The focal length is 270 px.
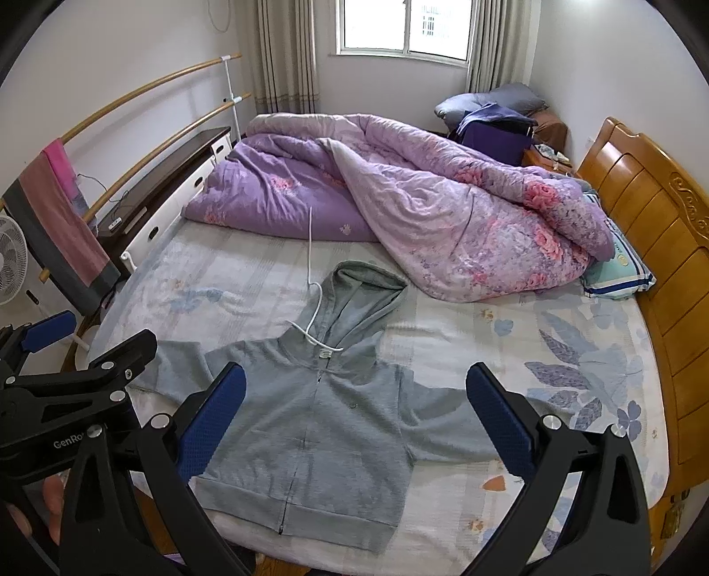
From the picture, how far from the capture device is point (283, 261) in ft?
2.647

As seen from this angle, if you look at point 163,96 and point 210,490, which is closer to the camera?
point 210,490

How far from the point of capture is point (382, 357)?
62.5 centimetres

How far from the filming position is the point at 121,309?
2.151ft

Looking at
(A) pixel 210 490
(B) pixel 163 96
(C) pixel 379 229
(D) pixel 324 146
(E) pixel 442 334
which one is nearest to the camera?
(A) pixel 210 490

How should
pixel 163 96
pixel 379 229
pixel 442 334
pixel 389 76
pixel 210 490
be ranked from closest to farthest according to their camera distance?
pixel 210 490
pixel 442 334
pixel 379 229
pixel 163 96
pixel 389 76

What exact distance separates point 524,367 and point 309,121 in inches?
51.20

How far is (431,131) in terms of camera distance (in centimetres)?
254.6

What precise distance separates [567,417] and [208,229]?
1.284m

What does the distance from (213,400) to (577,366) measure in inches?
34.33

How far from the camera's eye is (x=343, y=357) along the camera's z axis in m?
0.612

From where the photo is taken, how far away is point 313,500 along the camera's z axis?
0.409 m

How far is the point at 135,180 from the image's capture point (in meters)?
1.363

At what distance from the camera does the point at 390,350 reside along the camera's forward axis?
0.637 meters

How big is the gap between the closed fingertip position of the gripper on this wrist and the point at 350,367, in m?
0.491

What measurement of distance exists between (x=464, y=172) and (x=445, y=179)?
3.66 inches

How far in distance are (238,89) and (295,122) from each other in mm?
2082

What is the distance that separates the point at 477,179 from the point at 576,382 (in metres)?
0.726

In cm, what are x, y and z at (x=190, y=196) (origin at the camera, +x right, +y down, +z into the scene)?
(-121.3, -67.5, 166.6)

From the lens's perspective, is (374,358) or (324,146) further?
(324,146)

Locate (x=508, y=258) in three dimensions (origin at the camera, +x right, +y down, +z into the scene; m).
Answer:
(0.430, -0.084, 0.676)

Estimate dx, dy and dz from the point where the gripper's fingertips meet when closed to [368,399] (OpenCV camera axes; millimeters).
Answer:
(28, 203, 422)

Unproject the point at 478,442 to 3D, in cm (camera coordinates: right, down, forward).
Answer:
(27.0, 33.9, 48.3)

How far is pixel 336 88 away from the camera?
236.4 centimetres

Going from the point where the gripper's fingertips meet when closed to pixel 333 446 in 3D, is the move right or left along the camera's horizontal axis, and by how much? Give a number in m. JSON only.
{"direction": "left", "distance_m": 0.045}

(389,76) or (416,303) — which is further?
(389,76)

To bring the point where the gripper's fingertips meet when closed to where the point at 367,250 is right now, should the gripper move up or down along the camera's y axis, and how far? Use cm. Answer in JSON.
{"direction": "up", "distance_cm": 15.2}
